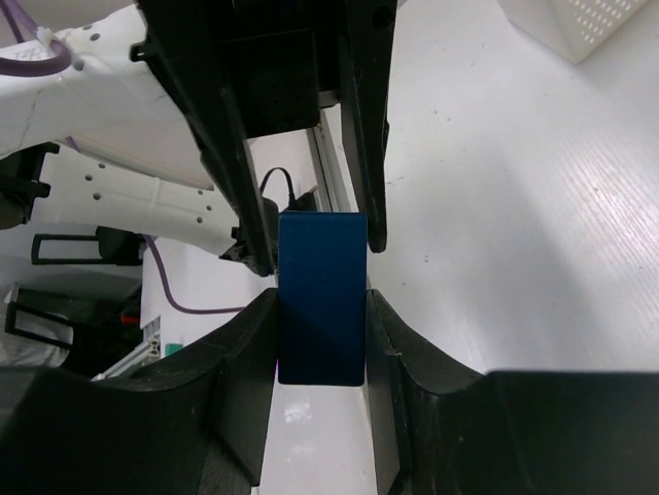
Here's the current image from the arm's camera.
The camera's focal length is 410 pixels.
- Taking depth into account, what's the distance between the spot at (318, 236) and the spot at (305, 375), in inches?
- Taking depth into account, the spot at (318, 236) and the spot at (305, 375) are 1.9 inches apart.
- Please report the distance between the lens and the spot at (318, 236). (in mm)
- Along the camera's viewing axis, the spot at (318, 236) is 136 millimeters out.
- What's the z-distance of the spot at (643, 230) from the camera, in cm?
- The distance from the camera to the spot at (643, 230) is 33.0 centimeters.
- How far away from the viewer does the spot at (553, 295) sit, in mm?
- The camera sees the spot at (553, 295) at a depth of 364 millimeters.
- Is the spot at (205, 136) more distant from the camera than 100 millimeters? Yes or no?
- yes
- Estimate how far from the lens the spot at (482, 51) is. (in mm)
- The spot at (482, 51) sits 485 millimeters from the camera.
